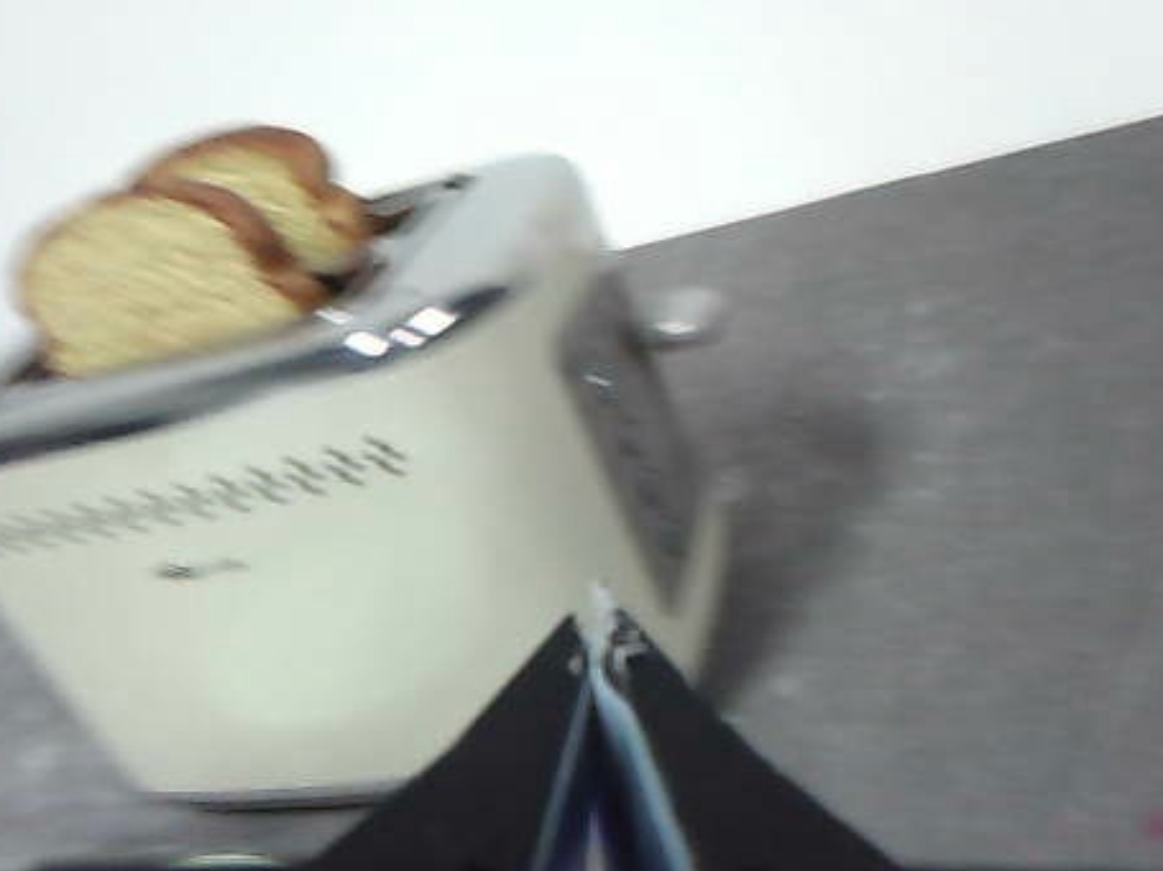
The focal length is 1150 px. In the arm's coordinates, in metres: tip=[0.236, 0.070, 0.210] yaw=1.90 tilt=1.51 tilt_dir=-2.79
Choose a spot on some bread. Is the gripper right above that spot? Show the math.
Bread: pixel (144, 284)
Spot straight below the gripper: below the image
Error right in the image ≈ -0.144 m
Error up in the image ≈ 0.234 m
Image right, in the arm's axes = (cos(yaw), sin(yaw)) = (cos(1.90), sin(1.90)) = (-0.323, 0.946)
Image up, in the arm's axes = (-sin(yaw), cos(yaw)) = (-0.946, -0.323)
Move = error right * image right + error up * image up = -0.144 * (-0.323, 0.946) + 0.234 * (-0.946, -0.323) = (-0.175, -0.212) m
New position = tip + move = (0.236, 0.070) + (-0.175, -0.212) = (0.061, -0.142) m
Distance to move = sqrt((-0.175)^2 + (-0.212)^2) = 0.275 m
Lined up (within 0.02 m)? 0.275 >= 0.02, so no
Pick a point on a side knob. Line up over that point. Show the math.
Side knob: pixel (678, 315)
Spot straight below the gripper: below the image
Error right in the image ≈ 0.010 m
Error up in the image ≈ 0.260 m
Image right, in the arm's axes = (cos(yaw), sin(yaw)) = (cos(1.90), sin(1.90)) = (-0.323, 0.946)
Image up, in the arm's axes = (-sin(yaw), cos(yaw)) = (-0.946, -0.323)
Move = error right * image right + error up * image up = 0.010 * (-0.323, 0.946) + 0.260 * (-0.946, -0.323) = (-0.249, -0.075) m
New position = tip + move = (0.236, 0.070) + (-0.249, -0.075) = (-0.013, -0.005) m
Distance to move = sqrt((-0.249)^2 + (-0.075)^2) = 0.260 m
Lined up before moving (within 0.02 m)? 0.260 >= 0.02, so no
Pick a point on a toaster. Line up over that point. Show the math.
Toaster: pixel (325, 581)
Spot straight below the gripper: below the image
Error right in the image ≈ -0.113 m
Error up in the image ≈ 0.189 m
Image right, in the arm's axes = (cos(yaw), sin(yaw)) = (cos(1.90), sin(1.90)) = (-0.323, 0.946)
Image up, in the arm's axes = (-sin(yaw), cos(yaw)) = (-0.946, -0.323)
Move = error right * image right + error up * image up = -0.113 * (-0.323, 0.946) + 0.189 * (-0.946, -0.323) = (-0.142, -0.168) m
New position = tip + move = (0.236, 0.070) + (-0.142, -0.168) = (0.094, -0.098) m
Distance to move = sqrt((-0.142)^2 + (-0.168)^2) = 0.220 m
Lined up before moving (within 0.02 m)? 0.220 >= 0.02, so no
